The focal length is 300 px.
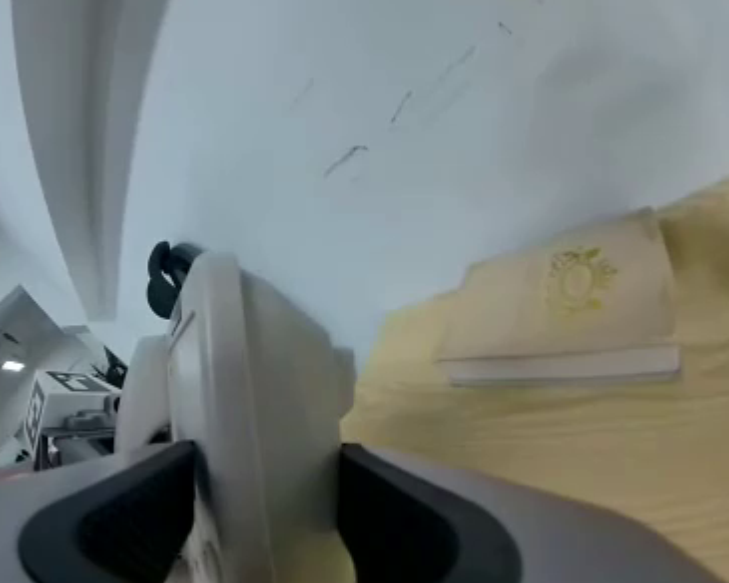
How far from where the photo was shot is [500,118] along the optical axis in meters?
0.30

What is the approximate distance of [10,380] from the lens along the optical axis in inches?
118.40

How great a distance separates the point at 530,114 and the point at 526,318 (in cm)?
20.2

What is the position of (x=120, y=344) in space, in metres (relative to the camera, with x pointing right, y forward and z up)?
(-1.907, 1.857, -0.428)

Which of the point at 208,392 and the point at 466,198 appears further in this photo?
the point at 466,198

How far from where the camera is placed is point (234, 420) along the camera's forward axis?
69mm

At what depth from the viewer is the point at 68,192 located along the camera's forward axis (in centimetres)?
58.0

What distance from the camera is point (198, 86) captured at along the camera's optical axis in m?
0.37

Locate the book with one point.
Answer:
(572, 300)

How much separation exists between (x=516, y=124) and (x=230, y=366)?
1.176 feet

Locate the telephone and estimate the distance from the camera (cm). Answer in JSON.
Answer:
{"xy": [236, 460], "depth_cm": 6.7}

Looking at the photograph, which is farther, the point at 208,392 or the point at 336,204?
the point at 336,204

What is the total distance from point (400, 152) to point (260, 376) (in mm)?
357

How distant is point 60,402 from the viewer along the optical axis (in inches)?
5.86

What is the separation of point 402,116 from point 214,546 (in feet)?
1.30

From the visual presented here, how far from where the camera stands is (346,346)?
0.71m

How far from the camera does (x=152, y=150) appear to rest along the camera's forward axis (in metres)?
0.49

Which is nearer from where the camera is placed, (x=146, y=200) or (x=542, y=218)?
(x=542, y=218)

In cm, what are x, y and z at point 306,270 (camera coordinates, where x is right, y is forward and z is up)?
(-11.1, 58.3, 4.2)
